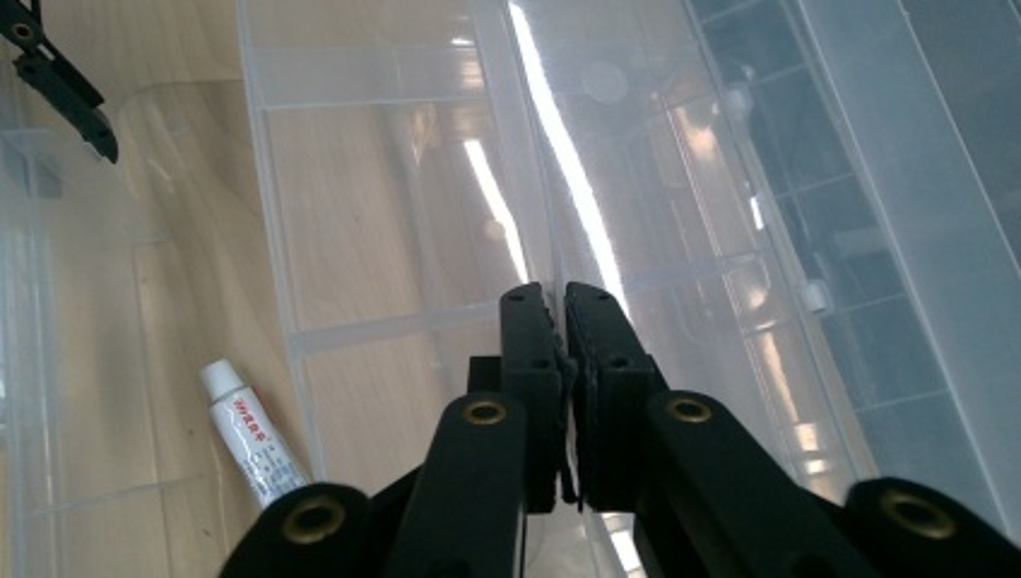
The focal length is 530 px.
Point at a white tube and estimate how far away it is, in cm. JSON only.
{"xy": [256, 446], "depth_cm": 23.6}
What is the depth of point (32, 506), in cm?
22.3
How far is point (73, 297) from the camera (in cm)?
25.1
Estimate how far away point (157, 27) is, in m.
0.299
